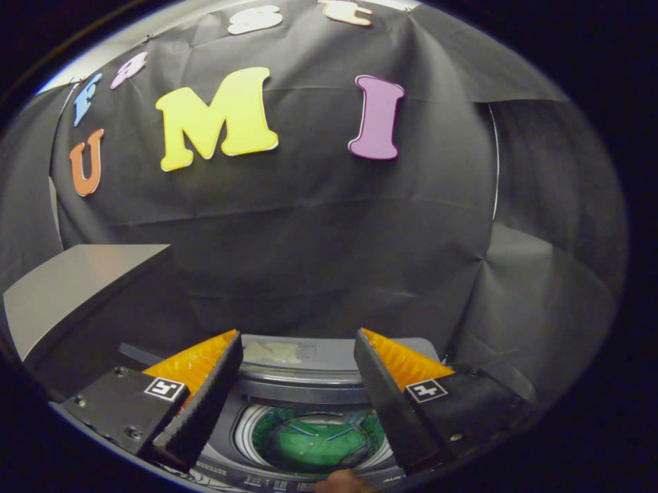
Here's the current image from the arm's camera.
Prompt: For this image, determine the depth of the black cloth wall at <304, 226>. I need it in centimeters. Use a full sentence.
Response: From where the picture was taken, the black cloth wall at <304, 226> is about 60.5 cm away.

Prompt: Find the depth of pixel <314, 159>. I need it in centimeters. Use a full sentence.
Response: From where the picture was taken, pixel <314, 159> is about 52.5 cm away.

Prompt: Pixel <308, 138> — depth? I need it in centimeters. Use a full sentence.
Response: As far as I can tell, pixel <308, 138> is 49.5 cm from the camera.

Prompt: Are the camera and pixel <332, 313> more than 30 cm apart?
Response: Yep.

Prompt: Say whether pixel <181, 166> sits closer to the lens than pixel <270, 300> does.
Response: Yep.

